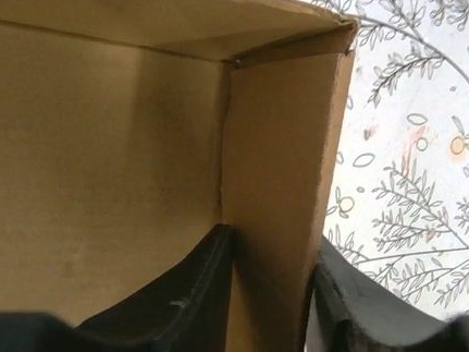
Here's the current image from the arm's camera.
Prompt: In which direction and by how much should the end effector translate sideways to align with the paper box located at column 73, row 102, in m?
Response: left 0.057

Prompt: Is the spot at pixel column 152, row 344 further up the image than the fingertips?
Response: no

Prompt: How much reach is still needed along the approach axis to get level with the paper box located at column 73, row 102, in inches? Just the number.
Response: 0.9

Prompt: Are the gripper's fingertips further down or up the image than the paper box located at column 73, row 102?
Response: down

